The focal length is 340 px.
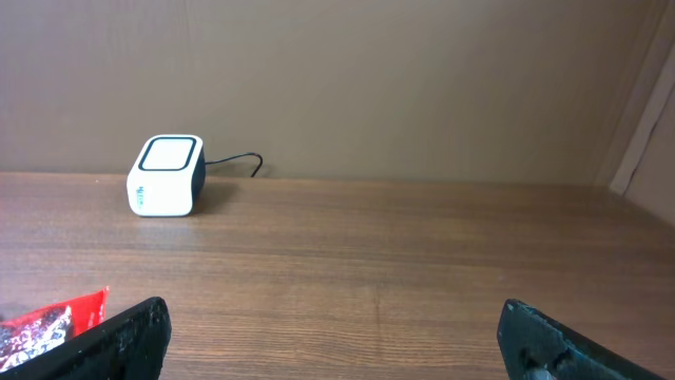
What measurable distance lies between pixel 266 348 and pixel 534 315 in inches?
10.52

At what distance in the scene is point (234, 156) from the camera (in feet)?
2.03

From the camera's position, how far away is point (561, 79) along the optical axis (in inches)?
22.03

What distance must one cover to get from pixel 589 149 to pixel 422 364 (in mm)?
545

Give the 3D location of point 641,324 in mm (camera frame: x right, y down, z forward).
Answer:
(309, 136, 341)

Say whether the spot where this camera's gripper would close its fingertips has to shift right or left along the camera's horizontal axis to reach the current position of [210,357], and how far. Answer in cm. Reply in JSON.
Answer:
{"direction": "left", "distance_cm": 10.5}

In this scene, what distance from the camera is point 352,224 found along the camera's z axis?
1.618ft

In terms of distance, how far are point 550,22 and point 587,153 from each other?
0.808 ft

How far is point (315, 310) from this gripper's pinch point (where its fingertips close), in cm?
26.2

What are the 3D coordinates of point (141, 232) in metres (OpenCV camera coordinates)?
(-0.256, 0.058, 0.452)

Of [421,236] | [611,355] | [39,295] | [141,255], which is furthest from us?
[421,236]

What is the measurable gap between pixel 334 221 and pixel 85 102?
1.566ft

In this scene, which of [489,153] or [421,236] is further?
[489,153]

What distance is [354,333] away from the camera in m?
0.32

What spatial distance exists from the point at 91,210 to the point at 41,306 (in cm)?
20.2

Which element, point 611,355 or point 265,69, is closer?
point 611,355

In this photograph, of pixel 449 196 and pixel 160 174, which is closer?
pixel 160 174

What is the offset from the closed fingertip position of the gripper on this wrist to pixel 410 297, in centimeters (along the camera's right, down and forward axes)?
(8.2, 8.0, 26.9)

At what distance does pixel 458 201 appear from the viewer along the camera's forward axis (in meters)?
0.57

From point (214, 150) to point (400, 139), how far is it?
0.33 m

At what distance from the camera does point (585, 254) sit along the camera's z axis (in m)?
0.45

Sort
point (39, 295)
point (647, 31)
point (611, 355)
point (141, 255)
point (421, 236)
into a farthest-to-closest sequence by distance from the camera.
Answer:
point (647, 31), point (421, 236), point (141, 255), point (39, 295), point (611, 355)

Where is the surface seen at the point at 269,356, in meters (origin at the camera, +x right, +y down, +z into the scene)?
(-0.056, 0.144, 0.292)

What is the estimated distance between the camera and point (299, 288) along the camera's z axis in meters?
0.37

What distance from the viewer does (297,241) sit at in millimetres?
450

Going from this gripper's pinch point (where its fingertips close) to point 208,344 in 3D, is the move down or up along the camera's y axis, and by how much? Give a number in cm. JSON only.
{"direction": "down", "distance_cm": 10.3}

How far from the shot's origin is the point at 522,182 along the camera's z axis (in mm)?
636
